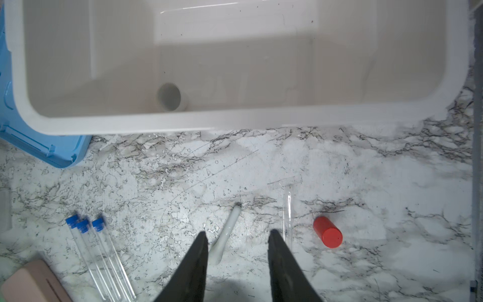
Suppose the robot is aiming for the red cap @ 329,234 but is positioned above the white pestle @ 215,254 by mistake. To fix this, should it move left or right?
right
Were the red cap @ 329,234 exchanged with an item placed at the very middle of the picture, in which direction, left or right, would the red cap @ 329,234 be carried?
left
